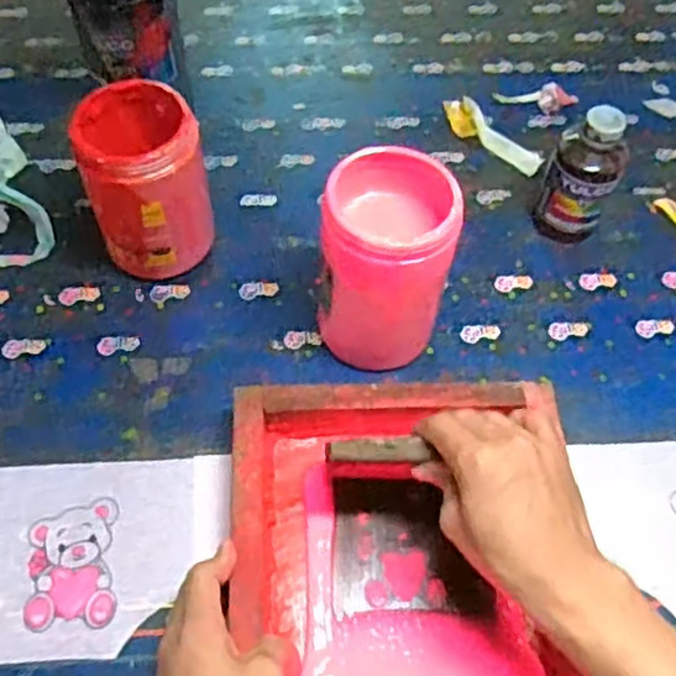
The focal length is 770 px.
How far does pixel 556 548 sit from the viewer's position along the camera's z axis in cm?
42.0

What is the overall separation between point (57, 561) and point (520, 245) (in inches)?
18.35

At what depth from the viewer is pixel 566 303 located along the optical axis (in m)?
0.67

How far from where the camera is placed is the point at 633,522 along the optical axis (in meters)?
0.58

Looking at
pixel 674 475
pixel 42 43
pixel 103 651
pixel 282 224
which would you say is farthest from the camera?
pixel 42 43

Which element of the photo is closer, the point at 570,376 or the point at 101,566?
the point at 101,566

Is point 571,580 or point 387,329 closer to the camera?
point 571,580

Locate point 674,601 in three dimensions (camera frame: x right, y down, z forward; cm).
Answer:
(23.8, 18.6, 54.9)

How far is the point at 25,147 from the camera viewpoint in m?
0.74

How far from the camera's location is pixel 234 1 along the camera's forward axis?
2.801ft

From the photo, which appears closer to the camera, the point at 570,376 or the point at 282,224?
the point at 570,376

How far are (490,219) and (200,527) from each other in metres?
0.38

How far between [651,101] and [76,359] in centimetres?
63.2

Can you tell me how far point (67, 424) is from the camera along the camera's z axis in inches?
23.53

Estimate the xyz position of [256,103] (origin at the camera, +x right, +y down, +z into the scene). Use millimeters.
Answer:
(-84, -241, 777)

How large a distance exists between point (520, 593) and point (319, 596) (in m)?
0.17

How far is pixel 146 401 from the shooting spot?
60.9 cm

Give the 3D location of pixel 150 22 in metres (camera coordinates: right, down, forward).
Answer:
(-0.160, -0.269, 0.645)

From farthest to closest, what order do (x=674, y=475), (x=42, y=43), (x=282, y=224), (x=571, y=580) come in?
(x=42, y=43) → (x=282, y=224) → (x=674, y=475) → (x=571, y=580)

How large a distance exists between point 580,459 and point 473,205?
0.26 meters

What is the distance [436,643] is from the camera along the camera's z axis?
0.53 m

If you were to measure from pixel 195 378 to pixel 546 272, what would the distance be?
0.32 metres

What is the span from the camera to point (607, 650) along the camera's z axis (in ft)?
1.31
